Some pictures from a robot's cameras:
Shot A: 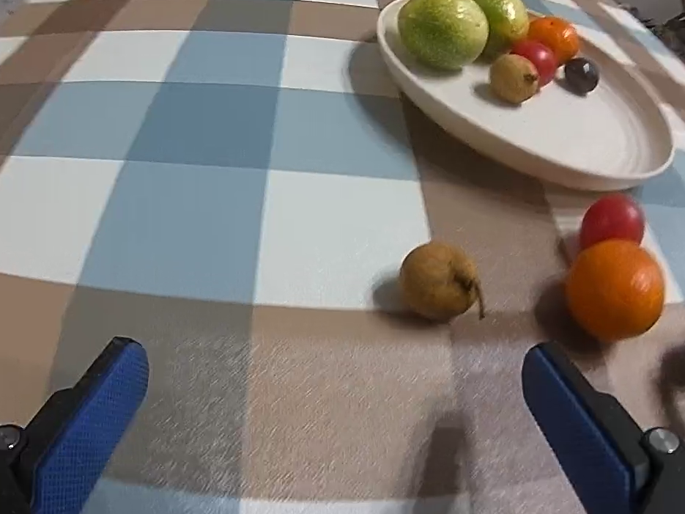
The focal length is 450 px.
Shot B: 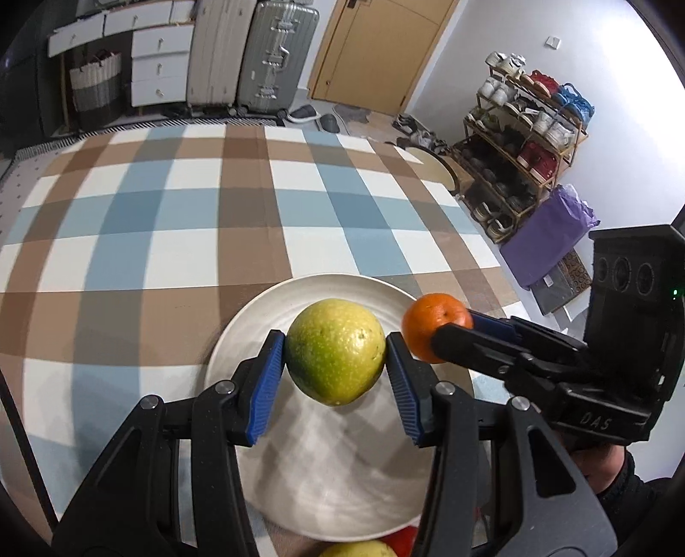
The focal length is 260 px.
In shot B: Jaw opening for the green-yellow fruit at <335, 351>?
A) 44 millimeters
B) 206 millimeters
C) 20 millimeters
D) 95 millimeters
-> A) 44 millimeters
